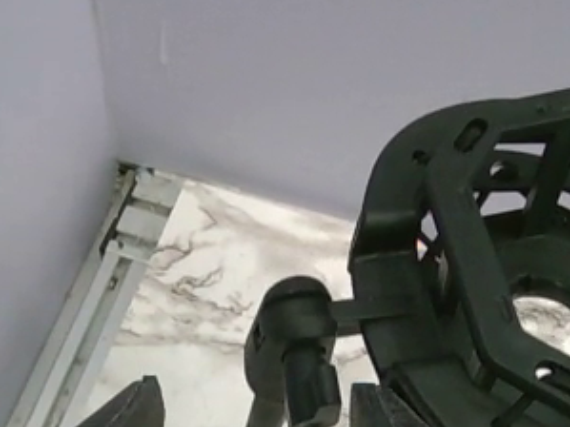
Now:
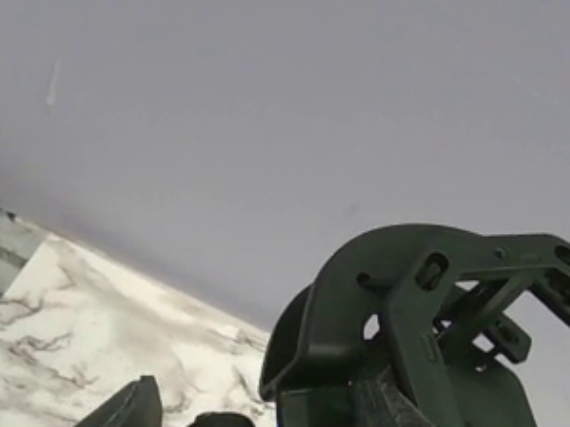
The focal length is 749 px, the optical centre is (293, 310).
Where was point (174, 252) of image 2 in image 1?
[300, 176]
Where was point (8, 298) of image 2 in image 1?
[162, 245]
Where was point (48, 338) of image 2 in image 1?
[203, 275]
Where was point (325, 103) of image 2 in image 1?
[414, 5]
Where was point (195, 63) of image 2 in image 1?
out of view
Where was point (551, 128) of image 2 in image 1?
out of view
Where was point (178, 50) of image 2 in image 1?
out of view
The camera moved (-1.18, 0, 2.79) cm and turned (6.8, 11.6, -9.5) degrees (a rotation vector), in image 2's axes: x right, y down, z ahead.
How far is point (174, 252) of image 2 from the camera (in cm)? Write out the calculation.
Match in image 1: (300, 176)
Lens distortion: small
Without the rotation = (300, 176) rotated by (-6.8, -11.6, 9.5) degrees = (163, 255)
Shift in x = 163 - 174 = -11 px
Pixels from centre = 163 - 293 = -130 px
Depth = (focal length · move right - pixels from centre · move ahead) / shift = (749 · (-1.18) - (-130) · 2.79) / (-11) = (-883.82 - (-362.7)) / (-11) = -521.12 / (-11) = 47.4 cm
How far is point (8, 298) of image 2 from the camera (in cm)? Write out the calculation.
Match in image 1: (162, 245)
Lens distortion: small
Without the rotation = (162, 245) rotated by (-6.8, -11.6, 9.5) degrees = (5, 298)
Shift in x = 5 - 8 = -3 px, too small to triangulate
Depth by eye ≈ 44.2 cm
